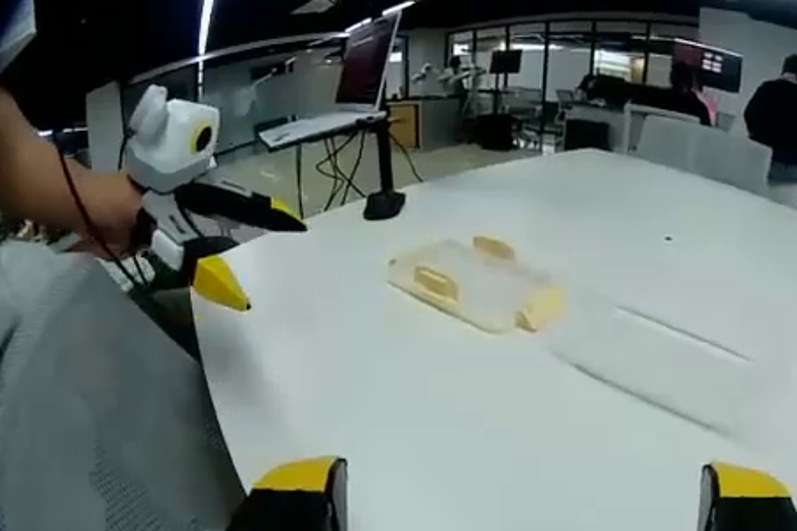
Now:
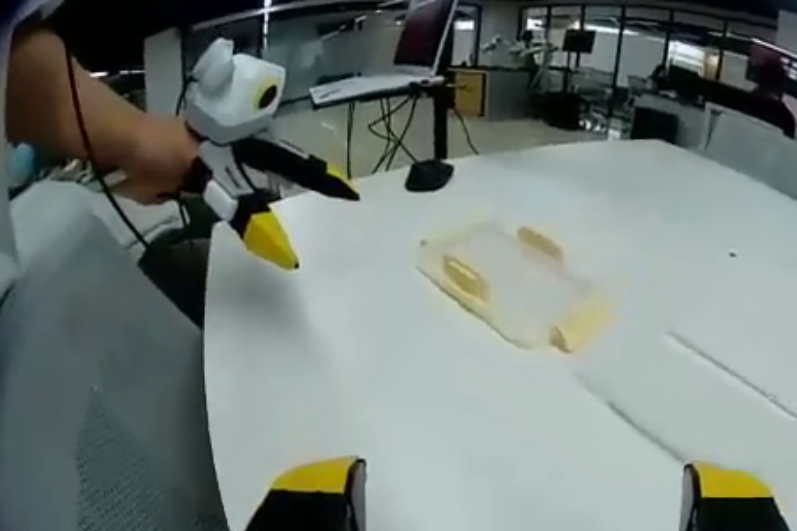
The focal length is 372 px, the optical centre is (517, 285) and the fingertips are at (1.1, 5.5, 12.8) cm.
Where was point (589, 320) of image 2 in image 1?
[549, 304]
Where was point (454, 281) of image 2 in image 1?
[425, 287]
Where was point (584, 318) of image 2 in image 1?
[544, 303]
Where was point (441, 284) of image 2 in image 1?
[414, 292]
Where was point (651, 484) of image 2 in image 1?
[625, 429]
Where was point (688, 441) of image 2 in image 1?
[653, 387]
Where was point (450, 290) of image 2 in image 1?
[422, 295]
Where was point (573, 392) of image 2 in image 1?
[545, 364]
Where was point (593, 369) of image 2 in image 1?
[559, 342]
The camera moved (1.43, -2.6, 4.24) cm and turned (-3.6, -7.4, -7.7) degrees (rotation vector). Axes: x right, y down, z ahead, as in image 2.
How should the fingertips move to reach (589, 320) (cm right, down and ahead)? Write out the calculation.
Match in image 1: (549, 304)
Lens distortion: small
Corrected for the turn = (549, 304) rotated by (3.6, 7.4, 7.7) degrees = (597, 288)
Shift in y = 288 - 320 = -32 px
Pixels from centre = 288 - 285 = 3 px
Depth = (focal length * move down - pixels from centre * move ahead) / shift = (372 * (-2.6) - 3 * 4.24) / (-32) = (-967.2 - 12.72) / (-32) = -979.92 / (-32) = 30.6 cm
Right of the camera = (x - centre x) * depth / focal length = (589 - 517) * 30.6 / 372 = 5.9 cm
Down from the camera = (y - centre y) * depth / focal length = (320 - 285) * 30.6 / 372 = 2.9 cm
Offset = (right, down, depth) - fingertips = (5.9, 2.9, 30.6) - (1.1, 5.5, 12.8) = (4.8, -2.6, 17.8) cm
Would the fingertips close on that exact spot? no
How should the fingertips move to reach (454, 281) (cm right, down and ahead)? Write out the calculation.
Match in image 1: (425, 287)
Lens distortion: small
Corrected for the turn = (425, 287) rotated by (3.6, 7.4, 7.7) degrees = (476, 255)
Shift in y = 255 - 281 = -26 px
Pixels from centre = 255 - 285 = -30 px
Depth = (focal length * move down - pixels from centre * move ahead) / shift = (372 * (-2.6) - (-30) * 4.24) / (-26) = (-967.2 - (-127.2)) / (-26) = -840 / (-26) = 32.3 cm
Right of the camera = (x - centre x) * depth / focal length = (454 - 517) * 32.3 / 372 = -5.5 cm
Down from the camera = (y - centre y) * depth / focal length = (281 - 285) * 32.3 / 372 = -0.3 cm
Offset = (right, down, depth) - fingertips = (-5.5, -0.3, 32.3) - (1.1, 5.5, 12.8) = (-6.6, -5.8, 19.5) cm
Would the fingertips close on that exact spot? no
